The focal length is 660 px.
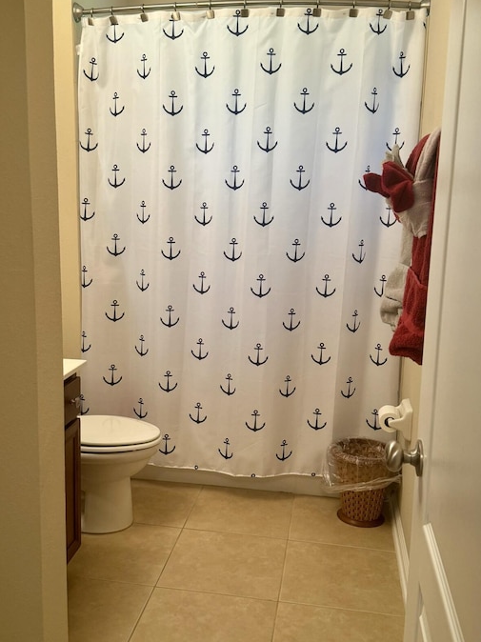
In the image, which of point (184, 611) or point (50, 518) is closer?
point (50, 518)

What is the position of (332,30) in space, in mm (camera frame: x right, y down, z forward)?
(389, -1228, 2771)

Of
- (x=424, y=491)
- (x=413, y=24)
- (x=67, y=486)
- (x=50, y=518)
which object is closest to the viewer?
(x=424, y=491)

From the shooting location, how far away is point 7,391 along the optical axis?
1.35 meters

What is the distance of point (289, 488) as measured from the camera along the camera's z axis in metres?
3.23

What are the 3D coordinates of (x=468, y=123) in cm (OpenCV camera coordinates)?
(32, -28, 93)

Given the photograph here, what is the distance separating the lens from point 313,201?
9.53ft

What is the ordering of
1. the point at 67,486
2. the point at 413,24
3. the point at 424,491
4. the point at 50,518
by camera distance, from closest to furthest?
the point at 424,491 < the point at 50,518 < the point at 67,486 < the point at 413,24

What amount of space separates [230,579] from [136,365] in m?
1.13

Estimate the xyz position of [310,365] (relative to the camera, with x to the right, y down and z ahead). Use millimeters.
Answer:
(319, 203, 3026)

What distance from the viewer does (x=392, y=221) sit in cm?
283

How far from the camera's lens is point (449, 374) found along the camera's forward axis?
977mm

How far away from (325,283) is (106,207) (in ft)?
3.53

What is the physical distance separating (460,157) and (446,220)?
0.42 feet

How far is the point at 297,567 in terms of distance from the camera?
255 centimetres

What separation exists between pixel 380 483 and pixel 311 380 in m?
0.54

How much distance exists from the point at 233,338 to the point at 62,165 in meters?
1.14

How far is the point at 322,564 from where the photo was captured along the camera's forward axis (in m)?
2.58

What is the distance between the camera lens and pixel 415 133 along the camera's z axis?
2.77m

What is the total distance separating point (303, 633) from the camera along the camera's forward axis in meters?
2.14

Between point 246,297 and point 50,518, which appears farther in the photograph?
point 246,297

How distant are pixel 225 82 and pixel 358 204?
2.60 feet

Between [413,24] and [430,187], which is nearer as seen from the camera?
[430,187]
